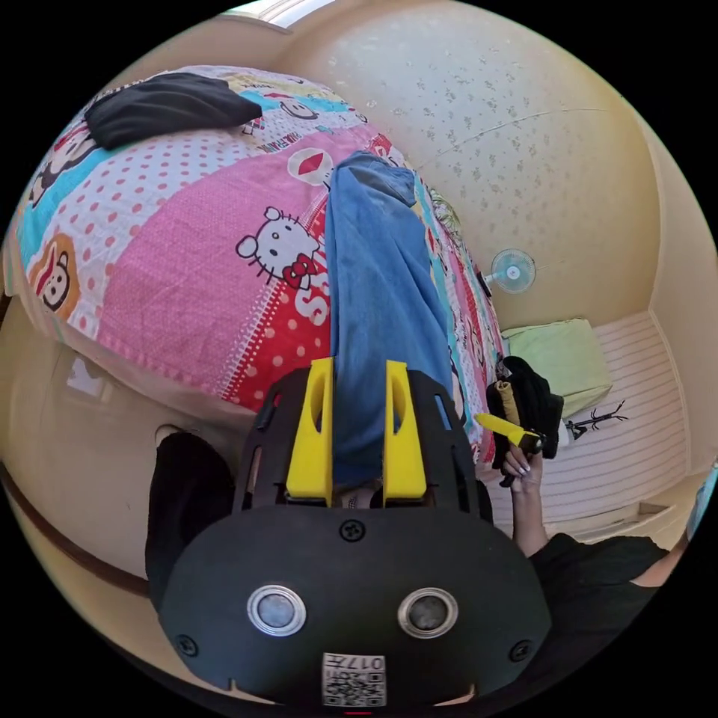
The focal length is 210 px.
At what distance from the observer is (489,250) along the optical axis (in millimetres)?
1338

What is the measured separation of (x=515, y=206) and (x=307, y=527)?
1841 mm

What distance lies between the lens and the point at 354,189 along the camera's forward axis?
24.9 centimetres

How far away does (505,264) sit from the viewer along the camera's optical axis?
1211 mm

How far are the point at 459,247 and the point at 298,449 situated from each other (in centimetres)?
134.8

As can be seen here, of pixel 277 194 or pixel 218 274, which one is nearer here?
pixel 218 274

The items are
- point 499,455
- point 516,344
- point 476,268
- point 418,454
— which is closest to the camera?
point 418,454

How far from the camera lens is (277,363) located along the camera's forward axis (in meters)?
0.145

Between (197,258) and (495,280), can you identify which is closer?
(197,258)

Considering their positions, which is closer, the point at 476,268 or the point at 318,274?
the point at 318,274

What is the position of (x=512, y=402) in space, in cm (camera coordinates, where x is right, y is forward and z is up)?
(46.3, 55.4, -10.8)

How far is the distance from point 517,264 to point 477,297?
63.1cm

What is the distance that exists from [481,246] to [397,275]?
1.611m

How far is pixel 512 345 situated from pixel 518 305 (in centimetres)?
43.4

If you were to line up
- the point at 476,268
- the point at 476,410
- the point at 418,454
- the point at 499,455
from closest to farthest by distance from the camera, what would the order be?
1. the point at 418,454
2. the point at 476,410
3. the point at 499,455
4. the point at 476,268

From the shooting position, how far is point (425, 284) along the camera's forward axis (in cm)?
29.2

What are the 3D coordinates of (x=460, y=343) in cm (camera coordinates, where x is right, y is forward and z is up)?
(26.3, 53.4, 6.5)

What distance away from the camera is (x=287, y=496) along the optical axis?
0.202 ft

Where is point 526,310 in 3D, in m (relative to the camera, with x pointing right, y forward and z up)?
(1.658, 1.715, 0.584)

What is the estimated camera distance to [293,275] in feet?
0.509

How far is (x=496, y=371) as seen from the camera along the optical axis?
0.843m

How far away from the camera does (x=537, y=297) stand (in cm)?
154.9

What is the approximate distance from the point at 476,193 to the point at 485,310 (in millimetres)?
839
